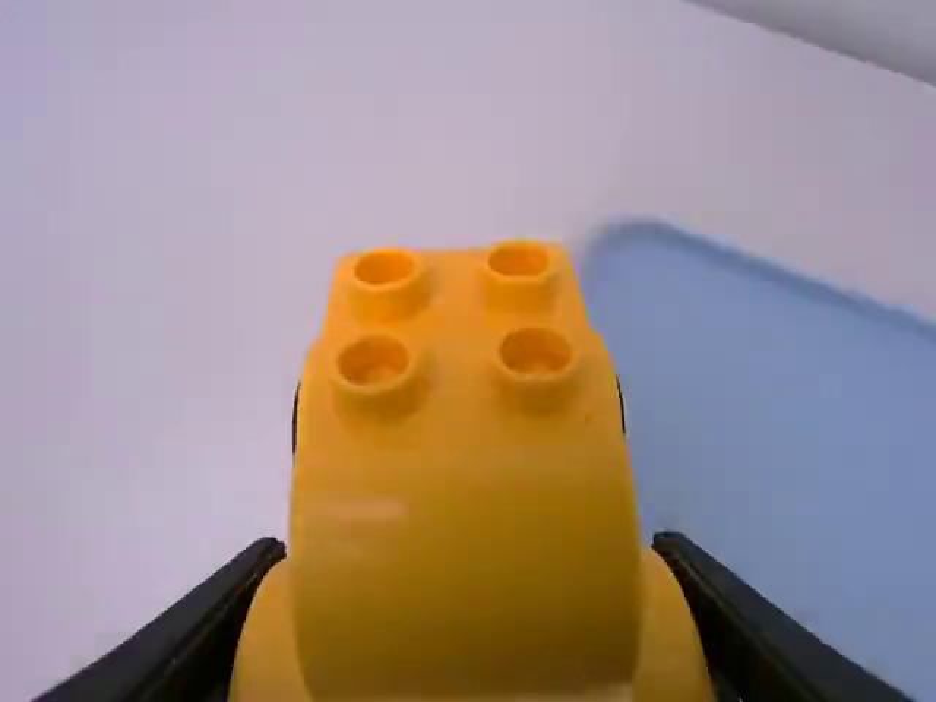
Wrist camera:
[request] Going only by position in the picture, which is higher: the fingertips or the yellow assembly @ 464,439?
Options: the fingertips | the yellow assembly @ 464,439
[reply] the yellow assembly @ 464,439
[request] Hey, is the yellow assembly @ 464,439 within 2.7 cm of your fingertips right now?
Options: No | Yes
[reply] No
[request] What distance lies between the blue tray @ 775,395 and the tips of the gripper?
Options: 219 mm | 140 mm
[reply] 219 mm
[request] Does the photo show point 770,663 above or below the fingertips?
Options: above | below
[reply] below
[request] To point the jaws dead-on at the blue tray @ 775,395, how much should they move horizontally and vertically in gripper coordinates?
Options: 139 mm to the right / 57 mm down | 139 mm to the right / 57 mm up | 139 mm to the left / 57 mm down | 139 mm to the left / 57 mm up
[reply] 139 mm to the right / 57 mm down
